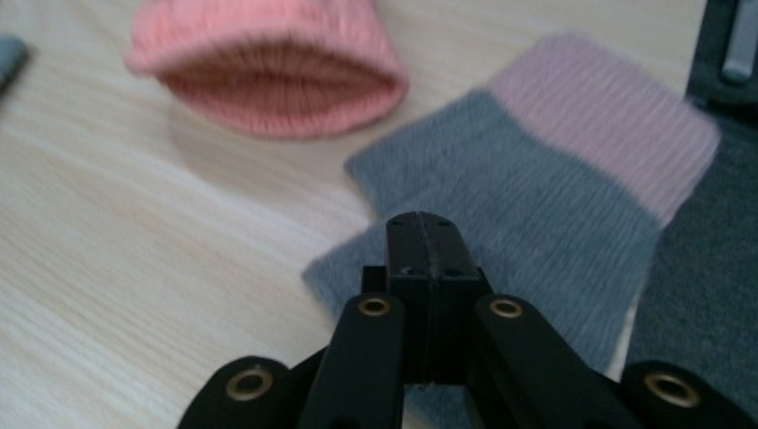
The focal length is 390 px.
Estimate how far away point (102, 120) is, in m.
0.157
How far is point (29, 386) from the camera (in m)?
0.115
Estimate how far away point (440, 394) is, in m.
0.091
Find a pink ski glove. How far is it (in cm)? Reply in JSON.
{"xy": [269, 68], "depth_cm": 13.1}
